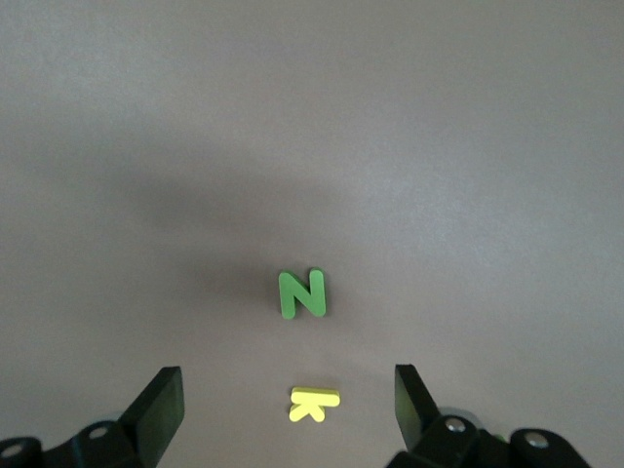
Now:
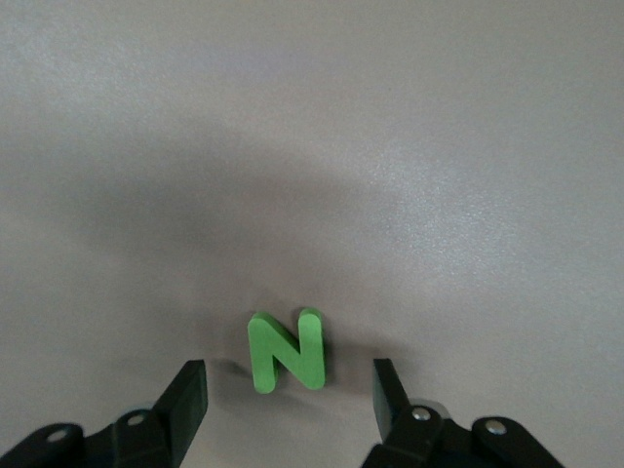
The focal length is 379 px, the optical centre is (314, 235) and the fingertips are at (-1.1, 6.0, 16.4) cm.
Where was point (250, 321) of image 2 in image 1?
[278, 274]
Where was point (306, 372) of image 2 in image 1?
[314, 306]
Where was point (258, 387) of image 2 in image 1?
[284, 315]
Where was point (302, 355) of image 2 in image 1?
[312, 295]
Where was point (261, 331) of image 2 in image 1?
[287, 281]
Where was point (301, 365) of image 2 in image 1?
[311, 302]
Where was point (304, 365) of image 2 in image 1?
[313, 301]
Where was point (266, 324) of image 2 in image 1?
[290, 276]
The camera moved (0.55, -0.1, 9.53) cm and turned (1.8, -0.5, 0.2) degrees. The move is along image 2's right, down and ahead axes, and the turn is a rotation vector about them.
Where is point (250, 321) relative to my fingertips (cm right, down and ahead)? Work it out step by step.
Same point in image 1: (278, 274)
Lens distortion: small
Without the rotation = (278, 274) rotated by (-1.8, 0.5, -0.2) degrees = (281, 286)
Parallax in y = 286 - 321 = -35 px
Pixels from centre = 286 - 235 = 51 px
Depth = (focal length * move down - pixels from centre * move ahead) / parallax = (379 * (-0.1) - 51 * 9.53) / (-35) = (-37.9 - 486.03) / (-35) = -523.93 / (-35) = 15.0 cm
Right of the camera = (x - centre x) * depth / focal length = (250 - 314) * 15.0 / 379 = -2.5 cm
Down from the camera = (y - centre y) * depth / focal length = (321 - 235) * 15.0 / 379 = 3.4 cm
Offset = (right, down, depth) - fingertips = (-2.5, 3.4, 15.0) - (-1.1, 6.0, 16.4) = (-1.4, -2.6, -1.4) cm
Is that point where the fingertips would close? no
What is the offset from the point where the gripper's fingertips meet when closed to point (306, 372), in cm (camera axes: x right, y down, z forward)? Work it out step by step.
Same point in image 1: (314, 306)
Lens distortion: small
Without the rotation = (314, 306) rotated by (-1.8, 0.5, -0.2) degrees = (318, 318)
Parallax in y = 318 - 372 = -54 px
Pixels from centre = 318 - 235 = 83 px
Depth = (focal length * move down - pixels from centre * move ahead) / parallax = (379 * (-0.1) - 83 * 9.53) / (-54) = (-37.9 - 790.99) / (-54) = -828.89 / (-54) = 15.3 cm
Right of the camera = (x - centre x) * depth / focal length = (306 - 314) * 15.3 / 379 = -0.3 cm
Down from the camera = (y - centre y) * depth / focal length = (372 - 235) * 15.3 / 379 = 5.5 cm
Offset = (right, down, depth) - fingertips = (-0.3, 5.5, 15.3) - (-1.1, 6.0, 16.4) = (0.8, -0.5, -1.1) cm
Is that point where the fingertips would close? yes
